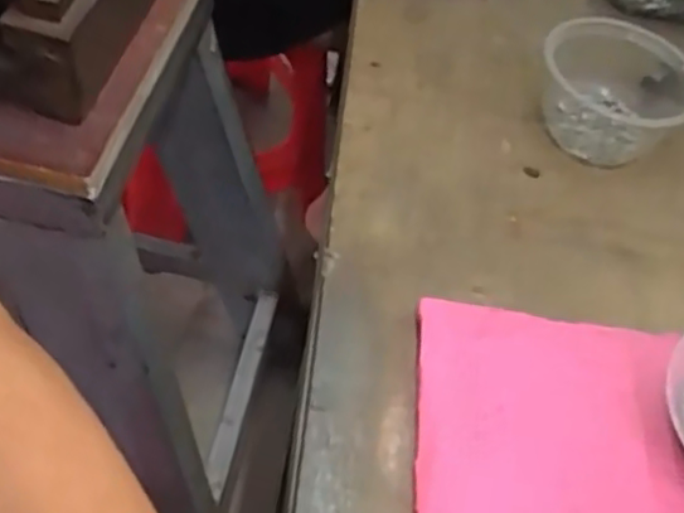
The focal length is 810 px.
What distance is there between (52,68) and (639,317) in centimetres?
42.1

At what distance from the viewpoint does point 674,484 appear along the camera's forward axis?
0.421 meters

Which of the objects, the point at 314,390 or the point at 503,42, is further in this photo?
the point at 503,42

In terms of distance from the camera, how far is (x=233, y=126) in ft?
2.846

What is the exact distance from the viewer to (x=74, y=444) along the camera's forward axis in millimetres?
365

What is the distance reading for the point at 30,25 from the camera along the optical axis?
0.535 meters

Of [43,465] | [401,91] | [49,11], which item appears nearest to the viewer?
[43,465]

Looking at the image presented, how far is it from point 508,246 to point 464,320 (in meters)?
0.079

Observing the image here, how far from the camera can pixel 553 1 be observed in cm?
71.8

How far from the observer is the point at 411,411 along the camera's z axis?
439 mm

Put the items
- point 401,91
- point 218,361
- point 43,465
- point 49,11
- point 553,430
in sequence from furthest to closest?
1. point 218,361
2. point 401,91
3. point 49,11
4. point 553,430
5. point 43,465

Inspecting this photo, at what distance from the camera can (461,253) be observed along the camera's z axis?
50.6 cm

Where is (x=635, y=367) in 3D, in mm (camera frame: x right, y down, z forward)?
(166, 63, 454)

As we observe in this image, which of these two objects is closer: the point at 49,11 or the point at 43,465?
the point at 43,465

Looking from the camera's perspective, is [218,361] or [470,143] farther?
[218,361]

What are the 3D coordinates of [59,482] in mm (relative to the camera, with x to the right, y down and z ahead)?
(-117, 94, 348)

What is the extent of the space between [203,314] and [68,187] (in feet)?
2.192

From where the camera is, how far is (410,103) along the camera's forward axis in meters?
0.578

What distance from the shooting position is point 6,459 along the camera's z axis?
0.347 m

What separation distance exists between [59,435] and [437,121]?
32.4 cm

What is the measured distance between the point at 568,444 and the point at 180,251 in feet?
2.610

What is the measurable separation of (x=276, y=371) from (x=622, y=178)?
30.57 inches

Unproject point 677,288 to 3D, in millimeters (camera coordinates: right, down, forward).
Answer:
(221, 21, 526)
